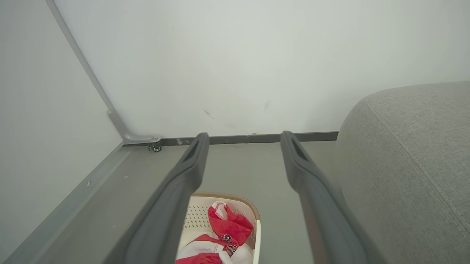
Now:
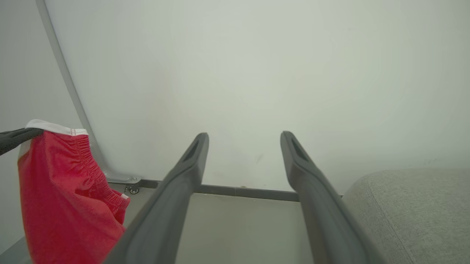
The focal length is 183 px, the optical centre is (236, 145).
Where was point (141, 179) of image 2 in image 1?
[162, 138]
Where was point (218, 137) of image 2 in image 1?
[227, 88]
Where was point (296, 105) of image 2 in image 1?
[300, 44]
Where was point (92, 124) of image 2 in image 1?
[108, 91]
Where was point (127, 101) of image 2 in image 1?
[137, 63]
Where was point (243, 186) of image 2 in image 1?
[254, 133]
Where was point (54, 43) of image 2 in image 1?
[58, 13]
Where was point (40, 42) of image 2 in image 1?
[46, 14]
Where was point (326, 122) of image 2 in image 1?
[330, 58]
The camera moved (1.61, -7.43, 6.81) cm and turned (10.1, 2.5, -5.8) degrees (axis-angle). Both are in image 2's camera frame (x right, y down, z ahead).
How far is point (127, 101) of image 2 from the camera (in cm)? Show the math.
In image 1: (137, 63)
Lens distortion: small
Corrected for the turn = (137, 63) rotated by (-10.1, -2.5, 5.8) degrees = (140, 88)
Disparity in x = 140 - 127 = 13 px
Pixels from centre = 140 - 236 = -96 px
Depth = (focal length · move right - pixels from centre · move ahead) / disparity = (183 · 1.61 - (-96) · 6.81) / 13 = (294.63 - (-653.76)) / 13 = 948.39 / 13 = 73.0 cm
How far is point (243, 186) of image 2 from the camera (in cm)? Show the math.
In image 1: (254, 133)
Lens distortion: small
Corrected for the turn = (254, 133) rotated by (-10.1, -2.5, 5.8) degrees = (246, 167)
Disparity in y = 167 - 186 = -19 px
Pixels from centre = 167 - 145 = 22 px
Depth = (focal length · move down - pixels from centre · move ahead) / disparity = (183 · (-7.43) - 22 · 6.81) / (-19) = (-1359.69 - 149.82) / (-19) = -1509.51 / (-19) = 79.4 cm
